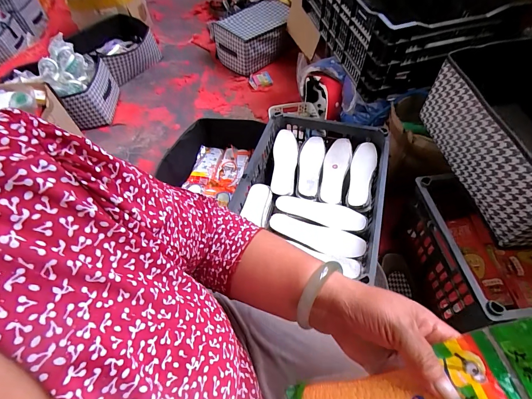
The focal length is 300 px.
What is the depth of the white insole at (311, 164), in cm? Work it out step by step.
Edge pixels: (315, 136), (304, 197)
Real size ≈ 17.7 cm
Size in the image = √((315 - 304)² + (197 - 136)²) = 62 px
Depth = focal length · real size / size in the image = 300 · 17.7 / 62 = 85.6 cm
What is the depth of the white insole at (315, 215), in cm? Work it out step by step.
Edge pixels: (275, 204), (367, 223)
Real size ≈ 23.4 cm
Size in the image = √((367 - 275)² + (223 - 204)²) = 94 px
Depth = focal length · real size / size in the image = 300 · 23.4 / 94 = 74.7 cm
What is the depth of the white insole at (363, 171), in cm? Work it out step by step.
Edge pixels: (368, 142), (356, 208)
Real size ≈ 18.0 cm
Size in the image = √((368 - 356)² + (208 - 142)²) = 67 px
Depth = focal length · real size / size in the image = 300 · 18.0 / 67 = 80.6 cm
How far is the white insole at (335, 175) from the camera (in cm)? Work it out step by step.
Edge pixels: (342, 138), (327, 203)
Real size ≈ 18.4 cm
Size in the image = √((342 - 327)² + (203 - 138)²) = 67 px
Depth = focal length · real size / size in the image = 300 · 18.4 / 67 = 82.4 cm
